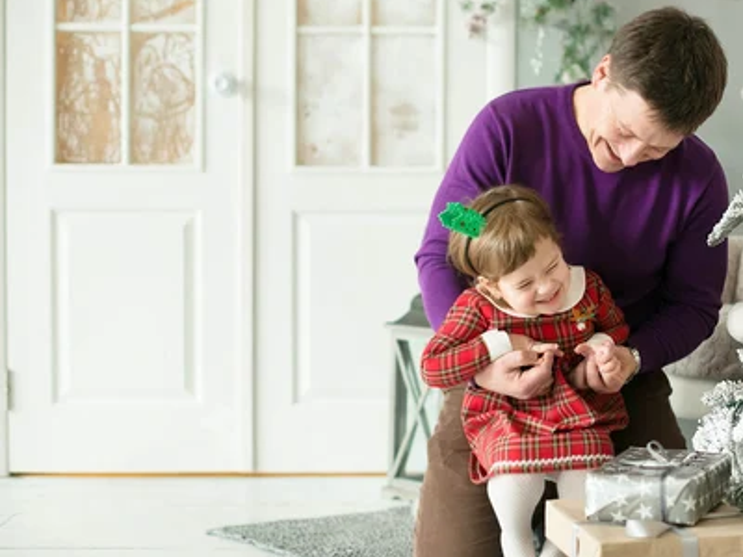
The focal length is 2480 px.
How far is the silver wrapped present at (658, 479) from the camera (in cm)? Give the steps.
Endpoints: (585, 481), (728, 487)
Real size ≈ 25.0 cm
Size in the image = √((728 - 585)² + (487 - 481)²) = 143 px
Distance from the camera = focal length × real size / size in the image = 2480 × 25.0 / 143 = 433.6 cm
